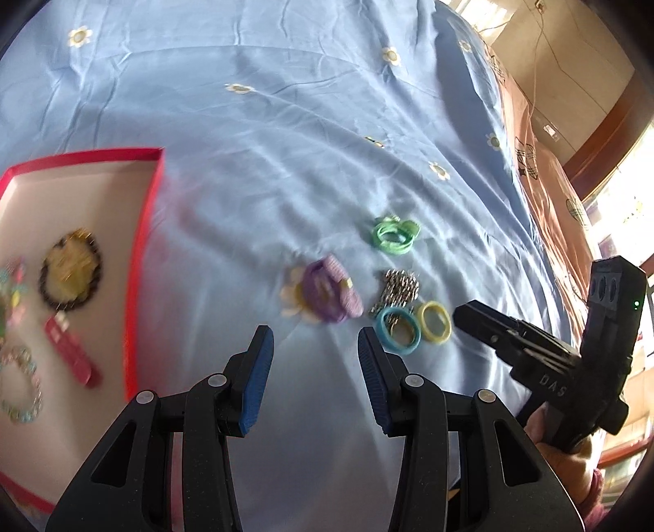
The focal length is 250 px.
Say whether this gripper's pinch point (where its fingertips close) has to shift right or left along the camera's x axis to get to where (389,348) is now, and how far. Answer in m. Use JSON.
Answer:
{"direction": "right", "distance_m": 0.054}

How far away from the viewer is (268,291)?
169 mm

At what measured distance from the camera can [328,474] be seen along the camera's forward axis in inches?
4.33

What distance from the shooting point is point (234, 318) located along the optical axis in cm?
15.1

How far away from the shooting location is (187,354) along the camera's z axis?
12.9cm

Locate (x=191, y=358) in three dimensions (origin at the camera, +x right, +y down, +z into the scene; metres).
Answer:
(-0.073, 0.052, 0.128)

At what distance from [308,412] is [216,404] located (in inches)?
3.23

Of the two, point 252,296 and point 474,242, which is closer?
point 252,296

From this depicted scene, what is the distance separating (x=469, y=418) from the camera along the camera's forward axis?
0.061 metres

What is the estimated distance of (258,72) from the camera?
0.965 ft

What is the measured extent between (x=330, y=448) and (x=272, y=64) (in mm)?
474

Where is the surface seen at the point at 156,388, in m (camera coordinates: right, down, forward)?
(-0.091, 0.069, 0.112)

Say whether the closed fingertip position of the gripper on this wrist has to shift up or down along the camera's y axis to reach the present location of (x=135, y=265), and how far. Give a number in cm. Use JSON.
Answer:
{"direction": "up", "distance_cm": 3.7}

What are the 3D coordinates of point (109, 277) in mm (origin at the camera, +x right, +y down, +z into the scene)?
(-142, 6, 131)

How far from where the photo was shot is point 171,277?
5.90 inches

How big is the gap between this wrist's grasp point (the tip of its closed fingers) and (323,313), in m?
0.041

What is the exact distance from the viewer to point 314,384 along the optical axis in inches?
5.60

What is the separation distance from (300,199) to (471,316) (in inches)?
6.69

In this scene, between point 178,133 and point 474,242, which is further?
point 474,242

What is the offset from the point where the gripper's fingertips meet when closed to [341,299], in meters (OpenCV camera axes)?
(0.018, -0.014, 0.042)

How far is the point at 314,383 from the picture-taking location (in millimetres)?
143

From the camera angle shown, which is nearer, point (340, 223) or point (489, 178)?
point (340, 223)

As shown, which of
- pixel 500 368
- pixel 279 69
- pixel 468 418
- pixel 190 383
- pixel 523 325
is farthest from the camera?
pixel 279 69

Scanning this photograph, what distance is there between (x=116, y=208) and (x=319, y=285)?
176 mm

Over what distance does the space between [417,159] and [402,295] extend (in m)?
0.254

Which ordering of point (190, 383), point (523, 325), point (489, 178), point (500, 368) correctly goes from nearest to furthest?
point (190, 383) → point (523, 325) → point (500, 368) → point (489, 178)

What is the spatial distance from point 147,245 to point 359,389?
0.583 feet
